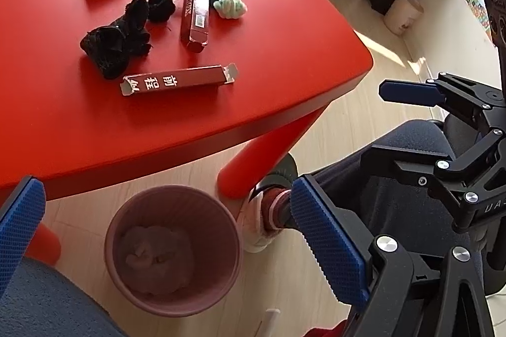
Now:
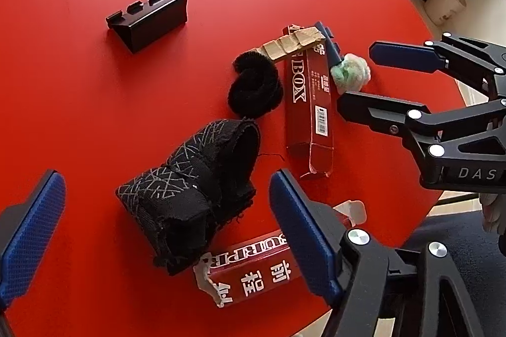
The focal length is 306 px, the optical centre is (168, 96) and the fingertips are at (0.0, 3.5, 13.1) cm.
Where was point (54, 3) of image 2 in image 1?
out of view
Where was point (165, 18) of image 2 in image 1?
out of view
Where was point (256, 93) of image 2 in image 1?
[157, 5]
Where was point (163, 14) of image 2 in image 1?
out of view
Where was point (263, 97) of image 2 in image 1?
[161, 7]
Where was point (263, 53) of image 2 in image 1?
out of view
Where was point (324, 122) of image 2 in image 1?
[201, 21]
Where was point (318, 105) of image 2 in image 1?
[197, 14]
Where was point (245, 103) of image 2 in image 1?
[151, 10]
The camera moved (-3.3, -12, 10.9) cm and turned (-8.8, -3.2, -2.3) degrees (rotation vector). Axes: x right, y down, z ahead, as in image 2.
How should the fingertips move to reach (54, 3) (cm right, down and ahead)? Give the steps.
Same point in image 1: out of view, so can't triangulate
Depth ≈ 16.5 cm
Right of the camera ≈ -6.7 cm
Down from the camera ≈ -5.5 cm
Offset = (right, down, depth) − fingertips = (-6.7, -5.5, 16.5) − (0.0, 3.5, 13.1) = (-6.7, -9.0, 3.4) cm
Would the fingertips close on that exact spot? no
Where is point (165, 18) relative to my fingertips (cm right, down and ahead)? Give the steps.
Same point in image 1: out of view, so can't triangulate
Depth ≈ 16.0 cm
Right of the camera = (x − centre x) × depth / focal length = (165 − 168) × 16.0 / 306 = -0.2 cm
Down from the camera = (y − centre y) × depth / focal length = (18 − 96) × 16.0 / 306 = -4.1 cm
Offset = (right, down, depth) − fingertips = (-0.2, -4.1, 16.0) − (0.0, 3.5, 13.1) = (-0.2, -7.6, 2.9) cm
Would the fingertips close on that exact spot? no
